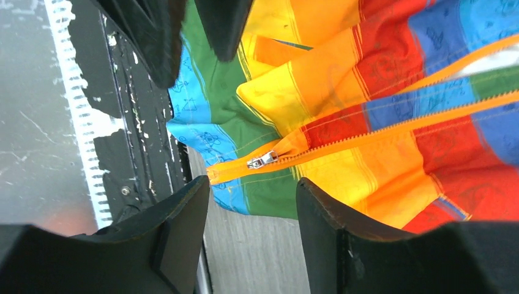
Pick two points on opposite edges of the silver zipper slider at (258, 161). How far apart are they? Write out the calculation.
Real span: about 2.8 cm
Opposite edges: (247, 167), (276, 154)
Span in the image = sqrt((276 - 247)^2 + (167 - 154)^2) = 32 px
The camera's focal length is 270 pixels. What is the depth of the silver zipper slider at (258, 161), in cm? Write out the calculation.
Distance = focal length * real span / span in the image = 270 * 2.8 / 32 = 23.6 cm
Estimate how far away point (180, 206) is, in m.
0.097
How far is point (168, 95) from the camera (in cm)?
30.1
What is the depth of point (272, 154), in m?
0.230
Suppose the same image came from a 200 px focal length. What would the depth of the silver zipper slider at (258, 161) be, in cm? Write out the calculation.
Distance = focal length * real span / span in the image = 200 * 2.8 / 32 = 17.5 cm
